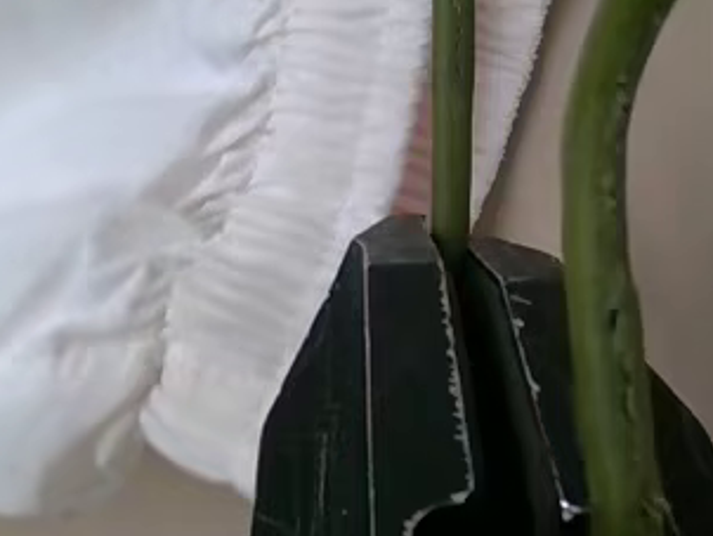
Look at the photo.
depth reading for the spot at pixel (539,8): 5 inches
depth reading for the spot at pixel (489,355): 3 inches
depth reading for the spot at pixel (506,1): 5 inches
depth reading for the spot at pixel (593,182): 2 inches
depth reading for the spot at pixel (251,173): 5 inches
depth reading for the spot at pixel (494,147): 5 inches
